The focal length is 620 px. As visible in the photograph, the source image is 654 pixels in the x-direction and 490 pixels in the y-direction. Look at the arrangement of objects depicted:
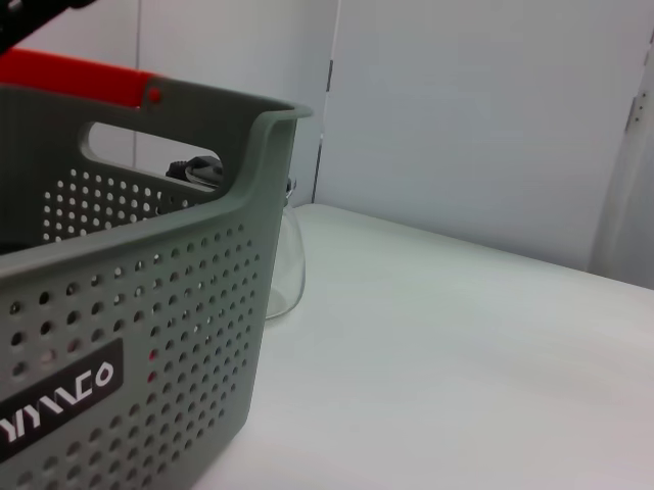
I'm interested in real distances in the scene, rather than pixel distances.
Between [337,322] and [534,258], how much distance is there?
1.396 ft

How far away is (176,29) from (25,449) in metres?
0.485

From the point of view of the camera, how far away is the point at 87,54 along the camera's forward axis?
1.680 feet

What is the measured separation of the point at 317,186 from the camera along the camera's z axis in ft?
3.148

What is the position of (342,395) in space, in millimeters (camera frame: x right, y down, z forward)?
(15, 102, 431)

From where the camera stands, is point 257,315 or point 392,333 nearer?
point 257,315

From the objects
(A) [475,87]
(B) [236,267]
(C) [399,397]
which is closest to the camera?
(B) [236,267]

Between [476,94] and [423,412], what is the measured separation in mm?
544

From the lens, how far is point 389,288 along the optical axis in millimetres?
644

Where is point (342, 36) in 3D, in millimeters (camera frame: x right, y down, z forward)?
(32, -304, 893)

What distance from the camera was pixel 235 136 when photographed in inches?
14.47

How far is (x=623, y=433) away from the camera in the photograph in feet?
1.430

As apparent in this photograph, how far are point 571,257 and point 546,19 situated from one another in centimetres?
31.0

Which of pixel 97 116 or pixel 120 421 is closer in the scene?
pixel 120 421

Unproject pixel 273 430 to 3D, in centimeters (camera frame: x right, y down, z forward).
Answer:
(-2.9, 11.1, 38.2)

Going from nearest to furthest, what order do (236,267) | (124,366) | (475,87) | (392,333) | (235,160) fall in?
1. (124,366)
2. (236,267)
3. (235,160)
4. (392,333)
5. (475,87)

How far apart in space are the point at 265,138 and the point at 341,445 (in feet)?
0.654

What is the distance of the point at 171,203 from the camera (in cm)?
40.1

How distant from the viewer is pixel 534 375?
0.502 meters

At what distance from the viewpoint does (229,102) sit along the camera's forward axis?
366 millimetres

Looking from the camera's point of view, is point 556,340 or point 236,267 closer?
point 236,267

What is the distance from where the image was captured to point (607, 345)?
0.580 m

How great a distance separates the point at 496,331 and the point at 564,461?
0.192 metres
